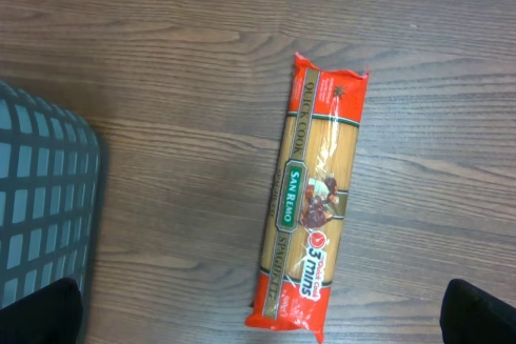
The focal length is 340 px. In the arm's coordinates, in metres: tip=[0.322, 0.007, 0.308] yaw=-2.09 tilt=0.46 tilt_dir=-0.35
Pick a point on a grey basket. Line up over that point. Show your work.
Grey basket: pixel (10, 156)
Spot straight below the gripper: (277, 208)
Offset right in the image ≈ -0.191 m
Offset up in the image ≈ 0.048 m
Image right, in the arm's axes = (cos(yaw), sin(yaw)) = (cos(-2.09), sin(-2.09)) = (-0.496, -0.868)
Image up, in the arm's axes = (-sin(yaw), cos(yaw)) = (0.868, -0.496)
Move = offset right · image right + offset up · image up = -0.191 · (-0.496, -0.868) + 0.048 · (0.868, -0.496) = (0.136, 0.142) m
New position = tip + move = (0.322, 0.007) + (0.136, 0.142) = (0.458, 0.149) m
Length of the move = √(0.136² + 0.142²) = 0.197 m
Lined up to begin with (within 0.02 m)? 0.197 ≥ 0.02, so no
